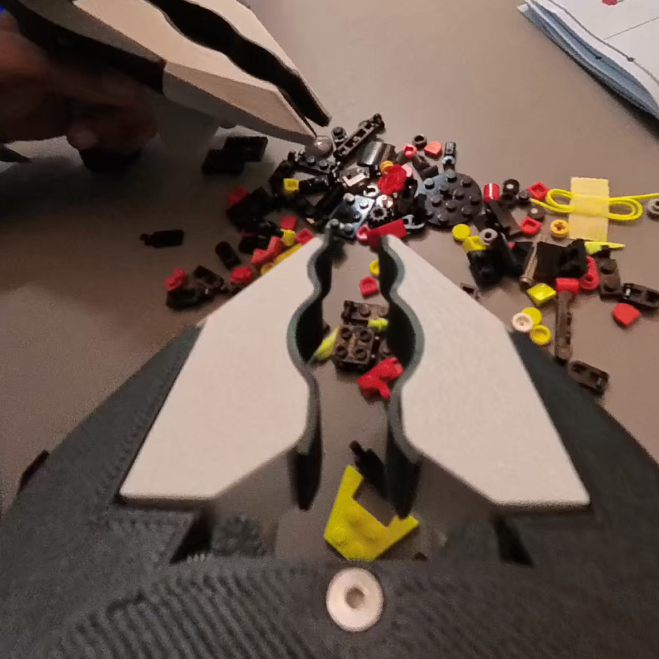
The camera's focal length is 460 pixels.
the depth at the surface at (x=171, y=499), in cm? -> The estimated depth of the surface at (x=171, y=499) from the camera is 6.8 centimetres.
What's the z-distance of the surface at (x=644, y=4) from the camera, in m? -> The range from the camera to the surface at (x=644, y=4) is 0.220 metres.
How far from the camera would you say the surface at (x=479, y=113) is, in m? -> In this image, the depth of the surface at (x=479, y=113) is roughly 0.232 metres.
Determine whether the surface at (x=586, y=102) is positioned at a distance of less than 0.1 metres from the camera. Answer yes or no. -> No
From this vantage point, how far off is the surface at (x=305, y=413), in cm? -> The surface at (x=305, y=413) sits 7.8 centimetres from the camera.
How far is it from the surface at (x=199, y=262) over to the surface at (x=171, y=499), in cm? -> In the real scene, the surface at (x=199, y=262) and the surface at (x=171, y=499) are separated by 18.7 centimetres, point to point.
